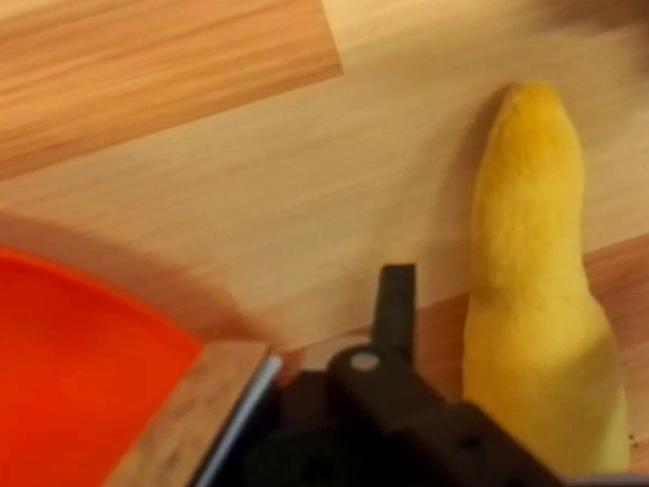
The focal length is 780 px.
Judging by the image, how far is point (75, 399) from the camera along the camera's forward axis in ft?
0.645

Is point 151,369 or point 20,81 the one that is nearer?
point 20,81

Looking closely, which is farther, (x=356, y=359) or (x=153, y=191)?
(x=153, y=191)

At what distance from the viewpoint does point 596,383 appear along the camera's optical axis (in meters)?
0.165

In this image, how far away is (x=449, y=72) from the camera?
0.560 ft

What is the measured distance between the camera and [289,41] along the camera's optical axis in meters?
0.168

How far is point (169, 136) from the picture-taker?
0.176 meters

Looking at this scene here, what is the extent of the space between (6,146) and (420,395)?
0.368 feet

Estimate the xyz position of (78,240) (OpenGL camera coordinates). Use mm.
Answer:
(-53, 1, -184)

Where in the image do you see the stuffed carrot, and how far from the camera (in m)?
[529,248], 0.162 m

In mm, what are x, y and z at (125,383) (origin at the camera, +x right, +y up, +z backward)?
(-46, -33, -195)

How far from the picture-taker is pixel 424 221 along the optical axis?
18.3 centimetres

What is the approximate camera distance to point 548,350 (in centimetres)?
16.3

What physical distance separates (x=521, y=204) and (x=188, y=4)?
0.263 ft

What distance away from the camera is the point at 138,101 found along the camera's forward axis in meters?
0.173

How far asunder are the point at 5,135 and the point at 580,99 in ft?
0.408

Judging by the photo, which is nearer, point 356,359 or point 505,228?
point 356,359

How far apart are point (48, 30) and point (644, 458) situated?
183 millimetres
